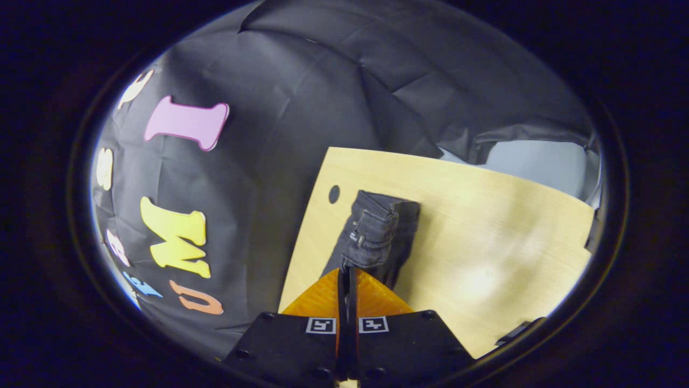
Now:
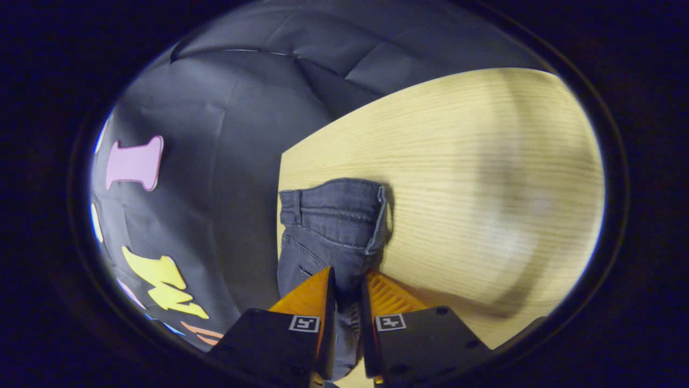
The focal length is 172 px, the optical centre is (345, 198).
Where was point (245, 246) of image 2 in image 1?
[277, 214]
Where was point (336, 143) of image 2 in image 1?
[393, 166]
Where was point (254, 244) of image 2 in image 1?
[285, 213]
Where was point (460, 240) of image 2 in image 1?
[441, 227]
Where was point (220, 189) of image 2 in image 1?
[271, 163]
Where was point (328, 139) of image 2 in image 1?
[387, 161]
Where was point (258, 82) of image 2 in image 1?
[324, 80]
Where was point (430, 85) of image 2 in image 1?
[453, 164]
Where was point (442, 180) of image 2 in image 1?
[440, 205]
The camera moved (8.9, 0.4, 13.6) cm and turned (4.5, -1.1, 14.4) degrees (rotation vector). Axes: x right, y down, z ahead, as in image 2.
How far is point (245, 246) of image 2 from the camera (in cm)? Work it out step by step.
Same point in image 1: (277, 214)
Lens distortion: too large to triangulate
Estimated depth: about 41.0 cm
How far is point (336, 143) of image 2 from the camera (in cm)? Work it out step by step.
Same point in image 1: (393, 166)
Lens distortion: too large to triangulate
Estimated depth: about 17.8 cm
